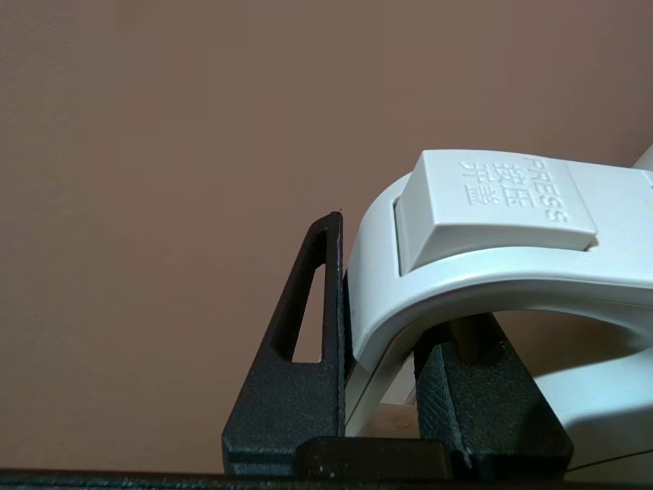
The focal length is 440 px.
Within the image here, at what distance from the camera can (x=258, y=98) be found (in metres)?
0.497

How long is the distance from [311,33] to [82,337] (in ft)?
1.553

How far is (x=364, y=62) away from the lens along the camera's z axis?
0.505 meters

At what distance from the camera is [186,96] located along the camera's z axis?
47.9cm

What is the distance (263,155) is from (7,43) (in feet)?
0.861

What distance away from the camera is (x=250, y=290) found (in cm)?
60.8

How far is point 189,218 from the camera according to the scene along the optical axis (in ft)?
1.778

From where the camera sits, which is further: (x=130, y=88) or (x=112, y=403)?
(x=112, y=403)

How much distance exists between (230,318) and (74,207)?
0.787 ft

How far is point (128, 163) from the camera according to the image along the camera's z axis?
1.627 ft

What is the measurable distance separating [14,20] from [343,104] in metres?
0.329

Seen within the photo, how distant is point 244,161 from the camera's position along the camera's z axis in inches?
20.67

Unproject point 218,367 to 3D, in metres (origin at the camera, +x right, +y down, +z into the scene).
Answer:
(-0.160, 0.181, 0.656)

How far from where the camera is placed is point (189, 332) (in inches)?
24.28

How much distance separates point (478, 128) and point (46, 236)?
544 millimetres

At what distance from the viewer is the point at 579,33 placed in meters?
0.550

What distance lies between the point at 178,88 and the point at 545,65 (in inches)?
17.69

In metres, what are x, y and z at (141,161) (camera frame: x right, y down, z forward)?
(-0.205, -0.093, 0.498)

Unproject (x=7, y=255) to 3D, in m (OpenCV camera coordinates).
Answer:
(-0.366, 0.012, 0.512)
